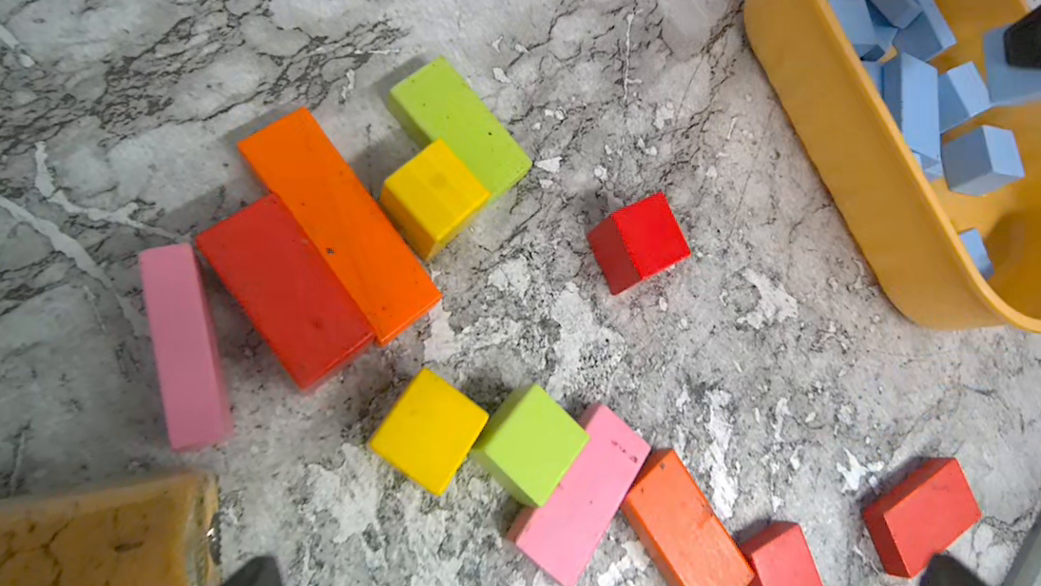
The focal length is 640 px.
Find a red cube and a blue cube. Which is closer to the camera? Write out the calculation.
Red cube: at (636, 243), depth ≈ 26.5 cm
Blue cube: at (984, 163), depth ≈ 36.9 cm
Depths: 26.5 < 36.9
Closer to the camera: red cube
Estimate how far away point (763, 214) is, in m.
0.332
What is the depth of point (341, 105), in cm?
26.3
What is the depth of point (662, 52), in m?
0.337
